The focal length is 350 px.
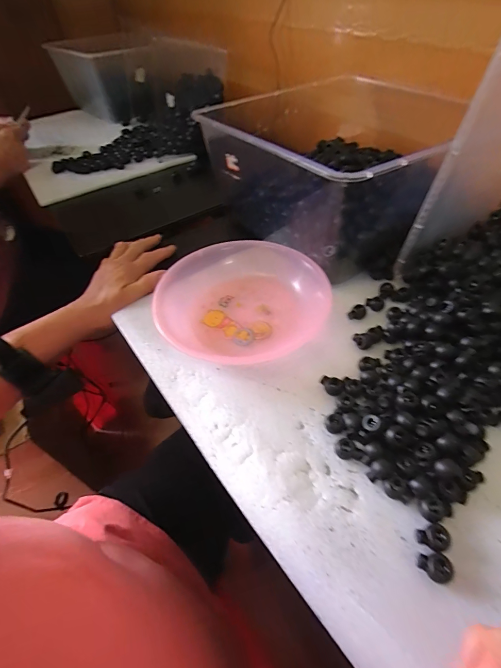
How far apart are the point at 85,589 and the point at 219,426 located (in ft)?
0.50

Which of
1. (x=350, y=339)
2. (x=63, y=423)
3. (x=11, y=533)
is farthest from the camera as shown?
(x=63, y=423)

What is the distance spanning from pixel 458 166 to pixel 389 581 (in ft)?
1.24

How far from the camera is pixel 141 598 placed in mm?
246

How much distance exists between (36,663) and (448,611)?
235 mm

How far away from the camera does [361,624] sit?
224mm

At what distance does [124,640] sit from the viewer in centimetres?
20.4

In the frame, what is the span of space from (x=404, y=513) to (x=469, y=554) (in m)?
0.05

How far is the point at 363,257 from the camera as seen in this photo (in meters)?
0.42

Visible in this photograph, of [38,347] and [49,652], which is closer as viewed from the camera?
[49,652]

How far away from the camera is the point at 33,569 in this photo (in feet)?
0.63

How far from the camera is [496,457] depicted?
285 millimetres

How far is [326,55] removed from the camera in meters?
0.71

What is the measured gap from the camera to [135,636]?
0.704ft

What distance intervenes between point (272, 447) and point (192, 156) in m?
0.64

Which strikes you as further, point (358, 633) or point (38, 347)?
point (38, 347)

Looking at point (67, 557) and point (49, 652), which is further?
point (67, 557)

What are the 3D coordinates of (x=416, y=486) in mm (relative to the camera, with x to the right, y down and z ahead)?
(127, 116, 263)

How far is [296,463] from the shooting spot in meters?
0.29

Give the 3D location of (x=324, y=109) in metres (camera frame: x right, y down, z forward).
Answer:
(0.122, -0.370, 0.570)

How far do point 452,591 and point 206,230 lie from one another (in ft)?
1.70

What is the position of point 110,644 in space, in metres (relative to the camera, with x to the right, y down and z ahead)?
(-0.079, 0.174, 0.194)

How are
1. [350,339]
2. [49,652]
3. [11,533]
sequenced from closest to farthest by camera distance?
[49,652]
[11,533]
[350,339]
